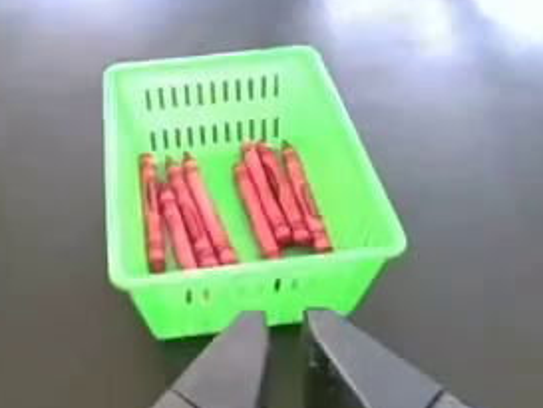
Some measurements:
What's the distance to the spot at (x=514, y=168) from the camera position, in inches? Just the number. 14.9
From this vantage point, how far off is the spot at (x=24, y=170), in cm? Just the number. 36.3
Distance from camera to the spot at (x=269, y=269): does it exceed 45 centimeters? No
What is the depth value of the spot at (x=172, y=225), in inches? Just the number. 12.6
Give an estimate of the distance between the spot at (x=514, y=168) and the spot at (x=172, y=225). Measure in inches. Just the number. 7.7
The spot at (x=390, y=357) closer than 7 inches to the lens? Yes
